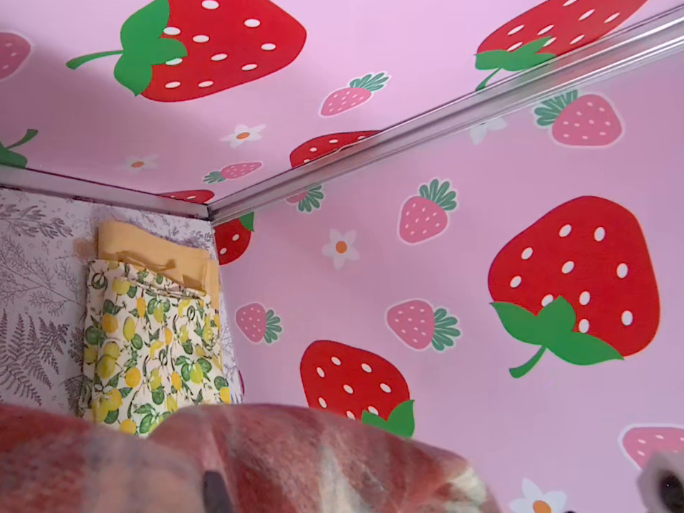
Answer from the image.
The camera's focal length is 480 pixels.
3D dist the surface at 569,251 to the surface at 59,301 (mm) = 624
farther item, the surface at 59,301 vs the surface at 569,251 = surface at 569,251
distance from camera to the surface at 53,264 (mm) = 493
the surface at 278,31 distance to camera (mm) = 435
